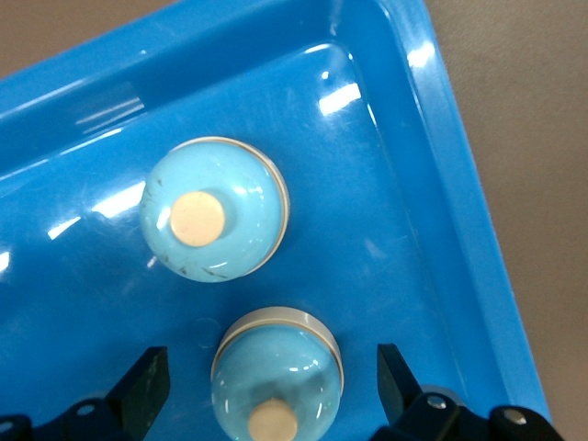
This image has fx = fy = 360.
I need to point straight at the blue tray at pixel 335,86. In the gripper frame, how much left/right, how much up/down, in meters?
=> 0.03 meters right, 0.12 meters up
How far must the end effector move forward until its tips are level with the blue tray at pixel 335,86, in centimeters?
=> roughly 1 centimeter
